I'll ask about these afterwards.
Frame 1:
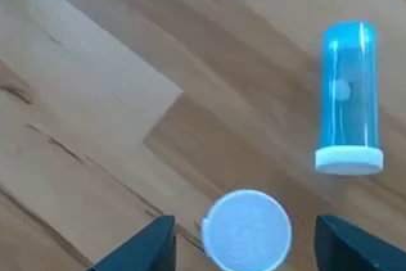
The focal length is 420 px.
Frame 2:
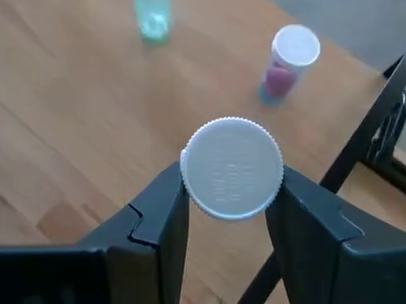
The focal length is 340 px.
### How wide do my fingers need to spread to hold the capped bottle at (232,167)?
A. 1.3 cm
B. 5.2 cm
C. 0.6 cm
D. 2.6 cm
D

